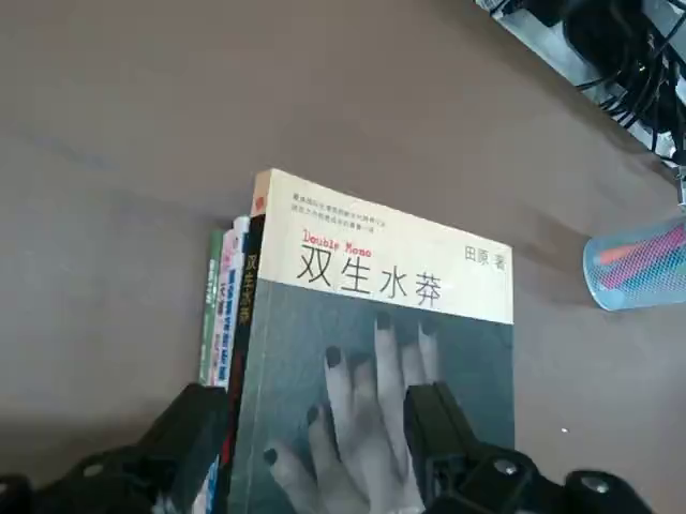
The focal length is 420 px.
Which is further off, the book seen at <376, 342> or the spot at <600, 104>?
The spot at <600, 104>.
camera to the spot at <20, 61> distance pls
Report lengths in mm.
192 mm.
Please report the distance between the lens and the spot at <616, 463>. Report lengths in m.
0.400 m.
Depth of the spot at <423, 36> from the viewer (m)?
0.363 m.
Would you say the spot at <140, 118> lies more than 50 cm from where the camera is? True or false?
False.
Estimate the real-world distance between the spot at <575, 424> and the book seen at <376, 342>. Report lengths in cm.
28.2 cm.
